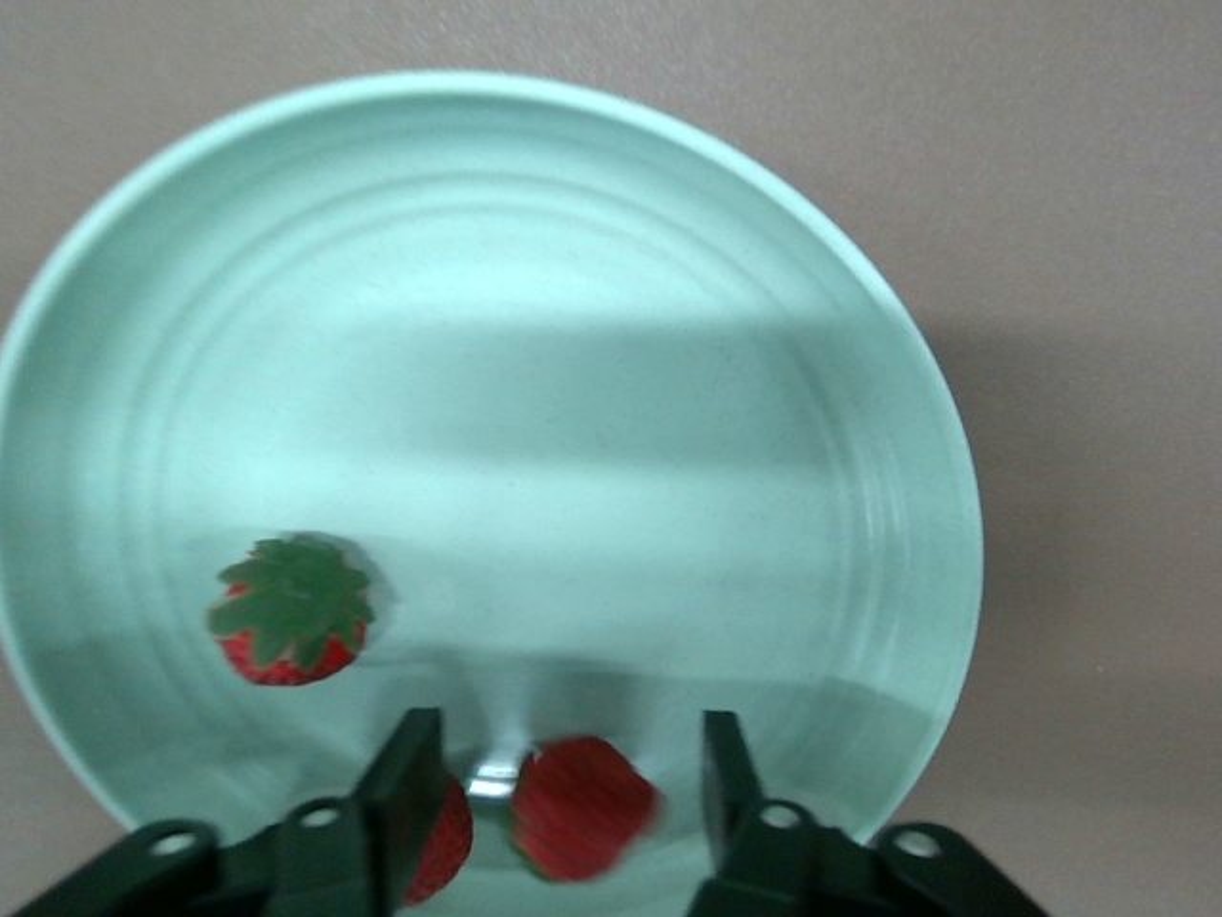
Measured side to side, is the strawberry @ 579,807 larger than 1 cm?
Answer: Yep
If you measured straight from the mint-green plate @ 503,333 to the strawberry @ 579,807 with a ruler, what would you get? I need it in cm.
Answer: The distance from the mint-green plate @ 503,333 to the strawberry @ 579,807 is 10.5 cm.
How far does the camera sit from the mint-green plate? I need it in cm.
Answer: The range from the camera to the mint-green plate is 15.3 cm.
